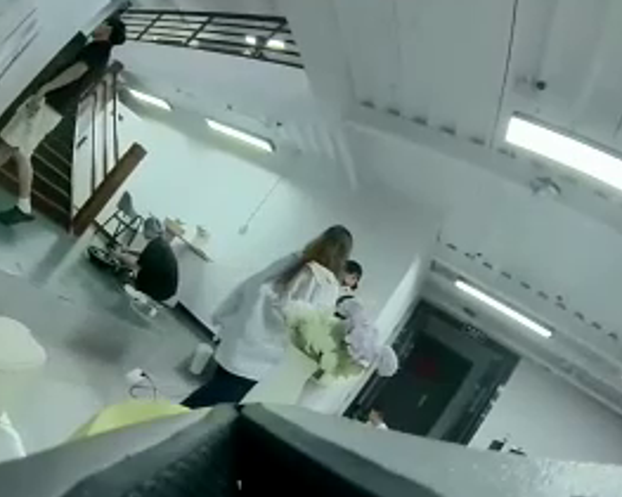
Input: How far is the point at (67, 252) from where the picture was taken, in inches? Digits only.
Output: 112.6
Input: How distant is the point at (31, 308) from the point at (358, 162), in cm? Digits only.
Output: 348.0
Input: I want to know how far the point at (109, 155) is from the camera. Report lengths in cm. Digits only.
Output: 428.3
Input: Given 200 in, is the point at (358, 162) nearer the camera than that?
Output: Yes.
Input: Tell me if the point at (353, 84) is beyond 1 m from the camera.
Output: Yes.
